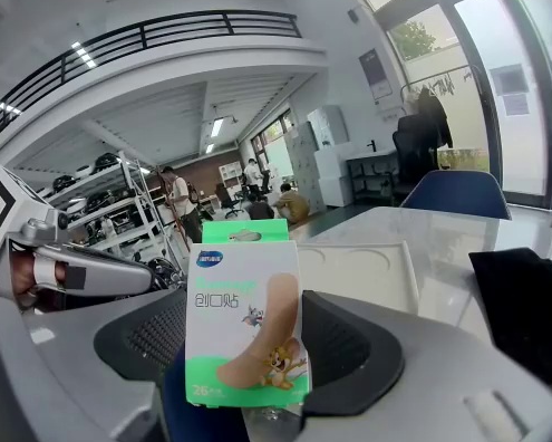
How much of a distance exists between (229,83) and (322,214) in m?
2.801

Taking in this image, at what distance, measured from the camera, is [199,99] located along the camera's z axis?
7.891 feet

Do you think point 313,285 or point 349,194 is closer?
point 313,285

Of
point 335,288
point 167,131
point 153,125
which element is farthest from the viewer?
point 167,131

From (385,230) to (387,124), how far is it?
2.379 m

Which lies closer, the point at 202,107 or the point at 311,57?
the point at 311,57

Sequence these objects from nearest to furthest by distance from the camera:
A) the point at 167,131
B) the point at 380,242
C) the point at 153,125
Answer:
1. the point at 380,242
2. the point at 153,125
3. the point at 167,131

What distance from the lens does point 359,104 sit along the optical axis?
2140 mm

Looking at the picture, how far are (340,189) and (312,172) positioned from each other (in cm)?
76.7

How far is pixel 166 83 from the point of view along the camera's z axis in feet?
4.296

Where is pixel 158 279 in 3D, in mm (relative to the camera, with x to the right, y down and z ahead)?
(-1056, 565, 1279)

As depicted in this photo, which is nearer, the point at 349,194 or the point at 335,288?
the point at 335,288

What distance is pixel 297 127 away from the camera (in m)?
3.001

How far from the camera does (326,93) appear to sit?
251.2 centimetres

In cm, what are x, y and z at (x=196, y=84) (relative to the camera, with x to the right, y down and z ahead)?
(-115.1, -212.1, 192.4)

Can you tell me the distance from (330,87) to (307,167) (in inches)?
60.64

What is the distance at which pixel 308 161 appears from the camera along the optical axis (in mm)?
3181

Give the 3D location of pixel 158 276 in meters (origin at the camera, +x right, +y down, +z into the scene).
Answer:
(-1.063, 0.537, 1.291)

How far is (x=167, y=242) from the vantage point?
2.195 metres

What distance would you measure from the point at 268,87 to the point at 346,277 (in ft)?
13.073

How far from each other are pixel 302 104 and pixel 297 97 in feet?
0.744

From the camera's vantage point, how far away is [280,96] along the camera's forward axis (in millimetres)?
3374

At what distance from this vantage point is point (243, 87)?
263.9 centimetres
